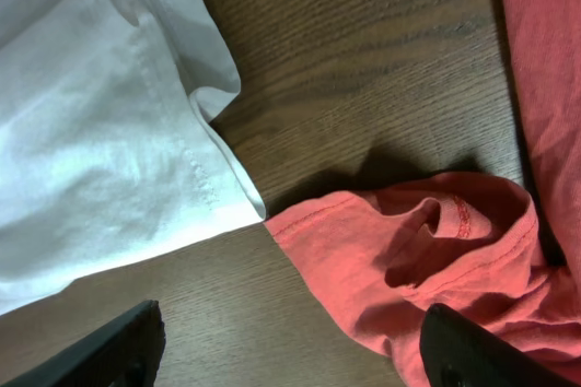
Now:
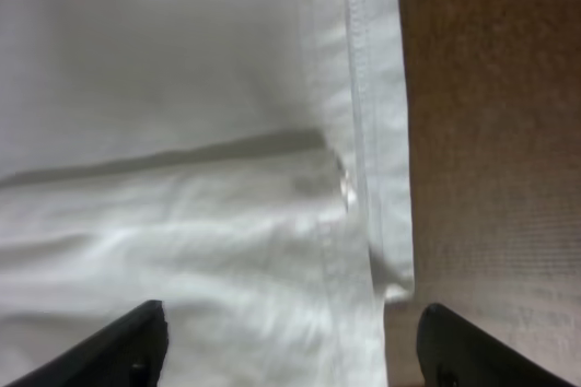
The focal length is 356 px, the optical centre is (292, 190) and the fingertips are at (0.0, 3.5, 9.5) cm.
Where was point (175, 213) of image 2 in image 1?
[17, 96]
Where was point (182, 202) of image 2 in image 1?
[15, 84]
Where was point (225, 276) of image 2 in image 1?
[85, 139]
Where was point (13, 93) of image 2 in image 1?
out of view
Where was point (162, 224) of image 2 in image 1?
[15, 113]
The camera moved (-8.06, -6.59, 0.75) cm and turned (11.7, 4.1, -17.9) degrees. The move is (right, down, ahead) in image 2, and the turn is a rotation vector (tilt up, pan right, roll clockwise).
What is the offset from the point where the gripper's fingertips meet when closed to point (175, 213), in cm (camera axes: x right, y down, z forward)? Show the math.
Same point in image 1: (17, 96)
Lens distortion: small
Corrected for the turn = (17, 96) rotated by (-11.7, -4.1, 17.9) degrees = (24, 84)
Shift in x = 24 - 175 = -151 px
Pixels from centre = 24 - 292 = -268 px
Depth = (focal length * move right - pixels from centre * move ahead) / shift = (356 * (-8.06) - (-268) * 0.75) / (-151) = (-2869.36 - (-201)) / (-151) = -2668.36 / (-151) = 17.7 cm
Right of the camera = (x - centre x) * depth / focal length = (175 - 292) * 17.7 / 356 = -5.8 cm
Down from the camera = (y - centre y) * depth / focal length = (213 - 190) * 17.7 / 356 = 1.1 cm
From the fingertips = (right, down, depth) - fingertips = (-5.8, 1.1, 17.7) - (0.0, 3.5, 9.5) = (-5.8, -2.4, 8.2) cm
Between the fingers? no
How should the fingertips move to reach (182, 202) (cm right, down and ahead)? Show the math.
Same point in image 1: (15, 84)
Lens distortion: small
Corrected for the turn = (15, 84) rotated by (-11.7, -4.1, 17.9) degrees = (27, 73)
Shift in x = 27 - 182 = -155 px
Pixels from centre = 27 - 292 = -265 px
Depth = (focal length * move right - pixels from centre * move ahead) / shift = (356 * (-8.06) - (-265) * 0.75) / (-155) = (-2869.36 - (-198.75)) / (-155) = -2670.61 / (-155) = 17.2 cm
Right of the camera = (x - centre x) * depth / focal length = (182 - 292) * 17.2 / 356 = -5.3 cm
Down from the camera = (y - centre y) * depth / focal length = (202 - 190) * 17.2 / 356 = 0.6 cm
From the fingertips = (right, down, depth) - fingertips = (-5.3, 0.6, 17.2) - (0.0, 3.5, 9.5) = (-5.3, -2.9, 7.7) cm
Between the fingers? no
